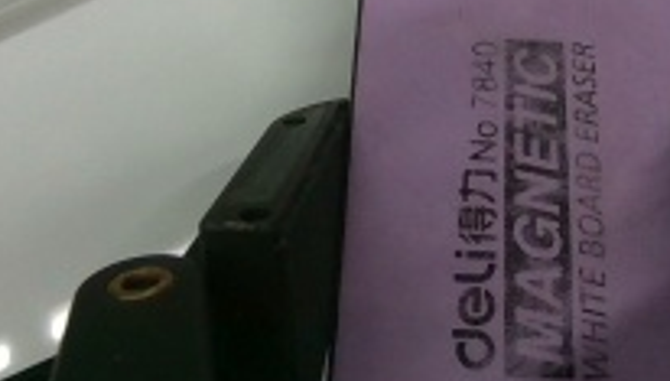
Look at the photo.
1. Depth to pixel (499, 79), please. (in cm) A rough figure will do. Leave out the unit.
9
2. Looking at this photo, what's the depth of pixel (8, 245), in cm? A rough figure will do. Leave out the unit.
14
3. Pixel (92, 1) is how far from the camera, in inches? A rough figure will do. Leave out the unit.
6
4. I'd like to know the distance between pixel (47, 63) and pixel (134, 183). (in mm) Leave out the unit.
33
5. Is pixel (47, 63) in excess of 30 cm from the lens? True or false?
false
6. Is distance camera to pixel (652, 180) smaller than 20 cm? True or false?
true
